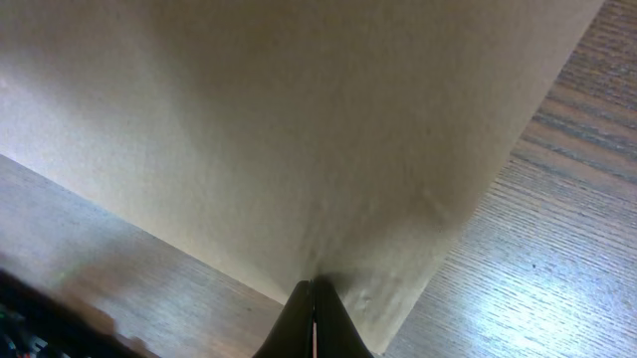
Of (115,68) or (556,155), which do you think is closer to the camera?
(556,155)

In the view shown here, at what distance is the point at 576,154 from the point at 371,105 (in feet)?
0.323

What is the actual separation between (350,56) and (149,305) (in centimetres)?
27.9

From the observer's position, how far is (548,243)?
0.166 metres

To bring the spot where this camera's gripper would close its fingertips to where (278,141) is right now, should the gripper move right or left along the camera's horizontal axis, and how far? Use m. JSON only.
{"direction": "left", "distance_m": 0.022}

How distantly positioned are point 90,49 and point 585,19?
282mm

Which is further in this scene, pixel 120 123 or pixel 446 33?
pixel 120 123

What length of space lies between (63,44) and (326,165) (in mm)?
207

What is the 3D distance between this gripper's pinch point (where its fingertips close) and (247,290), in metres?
0.169

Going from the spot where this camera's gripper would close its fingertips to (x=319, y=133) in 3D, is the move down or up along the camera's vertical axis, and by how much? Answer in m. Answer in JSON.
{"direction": "up", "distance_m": 0.060}

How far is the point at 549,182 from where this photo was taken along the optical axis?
15.7cm

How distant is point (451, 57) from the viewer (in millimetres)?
151

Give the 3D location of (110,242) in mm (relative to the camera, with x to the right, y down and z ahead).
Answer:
(-180, 56, 282)

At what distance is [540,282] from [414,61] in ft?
0.449

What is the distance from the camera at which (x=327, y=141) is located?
0.601 ft

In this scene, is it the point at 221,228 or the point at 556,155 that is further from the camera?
the point at 221,228

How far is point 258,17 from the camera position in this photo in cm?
17.3

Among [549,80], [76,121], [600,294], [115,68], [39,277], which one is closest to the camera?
[549,80]

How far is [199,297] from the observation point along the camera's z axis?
0.268 meters

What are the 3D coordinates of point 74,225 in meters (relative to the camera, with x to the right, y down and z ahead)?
(-0.220, 0.043, 0.292)

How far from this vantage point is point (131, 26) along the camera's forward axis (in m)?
0.202

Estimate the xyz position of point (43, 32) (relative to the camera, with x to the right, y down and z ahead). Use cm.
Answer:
(-19.3, -10.3, 22.7)

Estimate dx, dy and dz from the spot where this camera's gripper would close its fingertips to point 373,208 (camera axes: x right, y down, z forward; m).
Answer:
(0.034, -0.017, 0.092)

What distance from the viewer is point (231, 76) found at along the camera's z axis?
19.0 centimetres

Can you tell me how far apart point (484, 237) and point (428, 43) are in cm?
10.6

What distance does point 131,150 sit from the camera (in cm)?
23.5

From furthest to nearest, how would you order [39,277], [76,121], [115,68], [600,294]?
[39,277] → [76,121] → [115,68] → [600,294]
